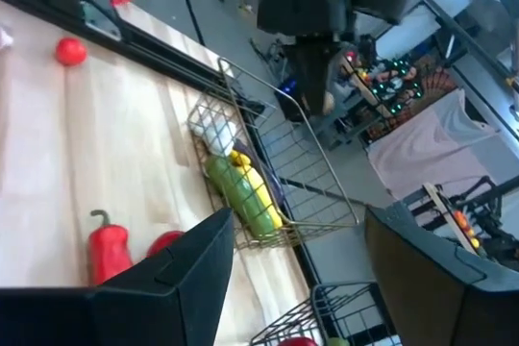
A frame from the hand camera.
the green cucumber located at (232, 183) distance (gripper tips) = 364 mm
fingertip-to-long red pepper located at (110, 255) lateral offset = Left: 158 mm
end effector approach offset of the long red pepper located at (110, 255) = 134 mm
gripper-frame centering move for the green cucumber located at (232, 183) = Left: 78 mm, then down: 125 mm
